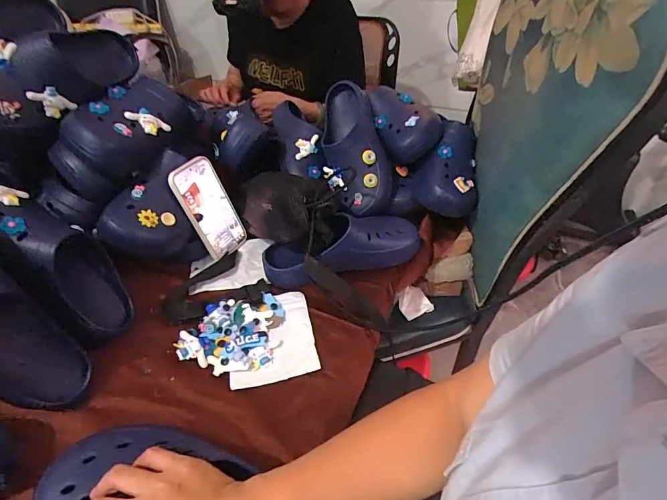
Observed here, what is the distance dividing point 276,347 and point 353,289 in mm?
146

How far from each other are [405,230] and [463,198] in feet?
0.43

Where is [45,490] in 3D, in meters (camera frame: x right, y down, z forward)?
(-0.276, 0.230, 0.369)

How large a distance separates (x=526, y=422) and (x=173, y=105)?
27.03 inches

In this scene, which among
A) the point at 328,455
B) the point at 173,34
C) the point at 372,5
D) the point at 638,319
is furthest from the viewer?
the point at 173,34

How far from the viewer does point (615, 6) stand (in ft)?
1.37

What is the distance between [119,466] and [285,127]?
591mm

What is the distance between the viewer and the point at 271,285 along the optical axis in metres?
0.63

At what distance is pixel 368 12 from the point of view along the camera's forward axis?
1.51m

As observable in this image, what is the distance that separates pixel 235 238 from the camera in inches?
27.01

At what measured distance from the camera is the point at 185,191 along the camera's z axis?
1.962 ft

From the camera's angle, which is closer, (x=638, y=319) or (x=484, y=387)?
(x=638, y=319)

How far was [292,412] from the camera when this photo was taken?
1.534 ft

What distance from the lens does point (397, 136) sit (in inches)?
27.73

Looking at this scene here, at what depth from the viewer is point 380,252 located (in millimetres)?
627

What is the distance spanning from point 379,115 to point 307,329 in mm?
429

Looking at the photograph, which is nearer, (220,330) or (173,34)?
(220,330)

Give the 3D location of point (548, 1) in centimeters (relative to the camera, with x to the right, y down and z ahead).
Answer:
(29.6, -34.3, 52.9)

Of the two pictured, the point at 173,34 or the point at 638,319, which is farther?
the point at 173,34

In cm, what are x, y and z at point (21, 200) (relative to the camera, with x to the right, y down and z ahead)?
(-40.2, -6.4, 49.7)

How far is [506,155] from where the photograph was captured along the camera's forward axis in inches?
24.48

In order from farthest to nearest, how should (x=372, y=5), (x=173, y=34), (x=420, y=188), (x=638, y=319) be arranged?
(x=173, y=34)
(x=372, y=5)
(x=420, y=188)
(x=638, y=319)

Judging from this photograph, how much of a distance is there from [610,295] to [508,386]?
102mm
